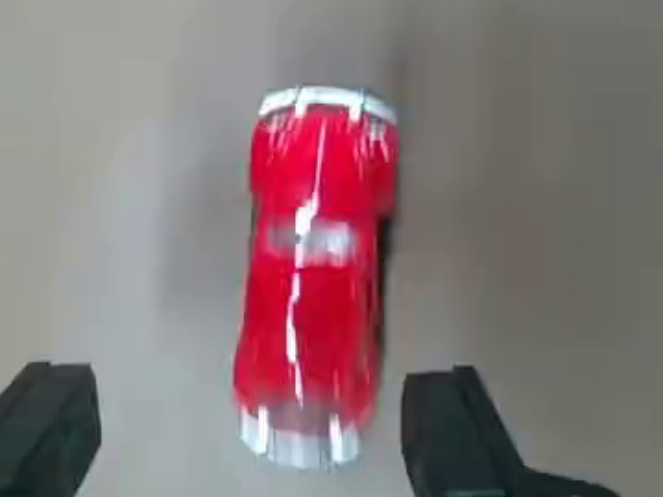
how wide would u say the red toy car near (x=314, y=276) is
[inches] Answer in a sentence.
The true width of the red toy car near (x=314, y=276) is 1.7 inches.
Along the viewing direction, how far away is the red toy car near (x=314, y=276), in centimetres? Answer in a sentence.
The distance between the lens and the red toy car near (x=314, y=276) is 21.4 centimetres.
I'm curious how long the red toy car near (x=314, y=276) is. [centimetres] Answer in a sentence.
Measured end to end, the red toy car near (x=314, y=276) is approximately 11.8 centimetres.
